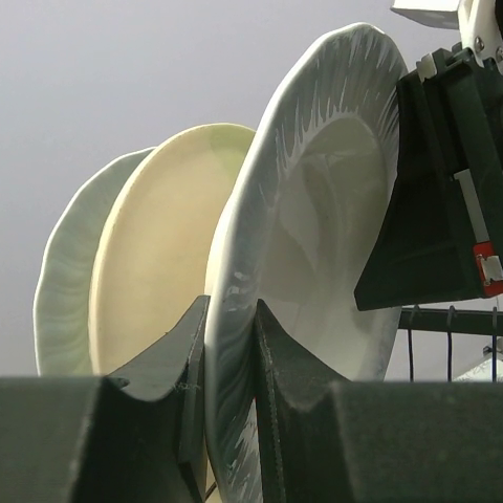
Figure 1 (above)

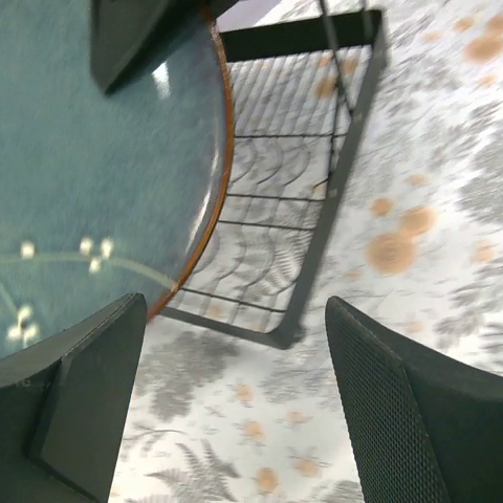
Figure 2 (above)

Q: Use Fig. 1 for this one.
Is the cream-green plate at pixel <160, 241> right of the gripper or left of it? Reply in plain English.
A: The lateral correction needed for the cream-green plate at pixel <160, 241> is to the left.
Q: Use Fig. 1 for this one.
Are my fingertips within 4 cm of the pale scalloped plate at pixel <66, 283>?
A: no
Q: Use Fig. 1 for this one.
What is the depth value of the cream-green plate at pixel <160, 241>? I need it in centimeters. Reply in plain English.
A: Along the camera's viewing axis, the cream-green plate at pixel <160, 241> is 18.3 cm out.
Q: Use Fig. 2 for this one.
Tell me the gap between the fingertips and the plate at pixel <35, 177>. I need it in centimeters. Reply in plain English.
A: The distance from the fingertips to the plate at pixel <35, 177> is 10.8 cm.
